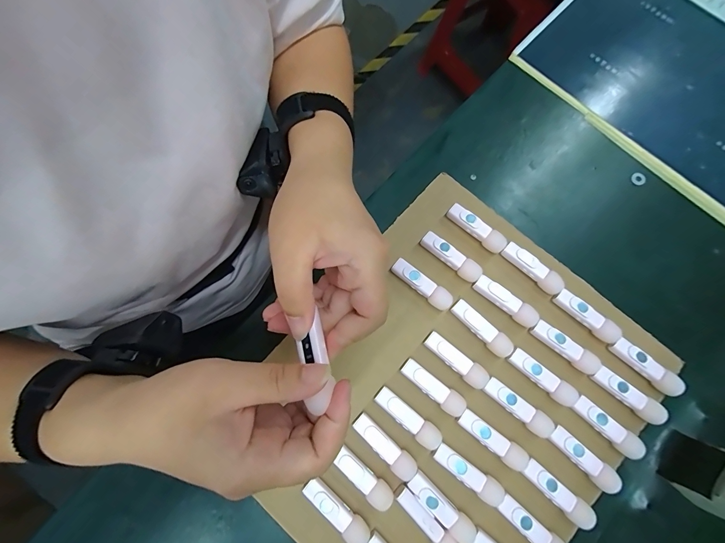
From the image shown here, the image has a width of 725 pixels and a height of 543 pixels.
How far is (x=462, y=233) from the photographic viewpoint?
347 mm

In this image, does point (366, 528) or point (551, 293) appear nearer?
point (366, 528)

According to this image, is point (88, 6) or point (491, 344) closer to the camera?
point (88, 6)

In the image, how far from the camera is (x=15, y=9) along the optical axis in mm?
135

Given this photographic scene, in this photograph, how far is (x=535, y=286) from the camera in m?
0.33

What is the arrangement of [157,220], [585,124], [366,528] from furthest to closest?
[585,124], [366,528], [157,220]

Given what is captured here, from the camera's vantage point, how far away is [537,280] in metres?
0.32

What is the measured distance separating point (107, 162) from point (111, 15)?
0.07m

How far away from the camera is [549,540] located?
10.63 inches

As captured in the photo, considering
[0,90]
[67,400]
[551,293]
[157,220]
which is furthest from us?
[551,293]

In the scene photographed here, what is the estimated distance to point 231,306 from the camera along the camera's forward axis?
385 millimetres

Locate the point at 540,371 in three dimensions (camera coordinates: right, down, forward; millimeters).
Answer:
(159, 89, 299)

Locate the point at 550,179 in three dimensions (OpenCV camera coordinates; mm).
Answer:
(206, -101, 366)

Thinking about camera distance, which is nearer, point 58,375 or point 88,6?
point 88,6

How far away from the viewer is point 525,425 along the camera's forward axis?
0.30 meters

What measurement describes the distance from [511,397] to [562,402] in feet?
0.16

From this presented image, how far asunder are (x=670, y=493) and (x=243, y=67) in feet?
1.58

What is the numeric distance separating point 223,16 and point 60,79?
93mm

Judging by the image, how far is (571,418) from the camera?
11.71 inches

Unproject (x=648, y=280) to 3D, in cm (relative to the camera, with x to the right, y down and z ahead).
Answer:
(29.6, 0.9, 34.8)

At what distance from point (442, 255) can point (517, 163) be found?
0.14 m

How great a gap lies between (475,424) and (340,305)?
0.18 metres

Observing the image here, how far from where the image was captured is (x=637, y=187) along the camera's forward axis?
36.2 centimetres
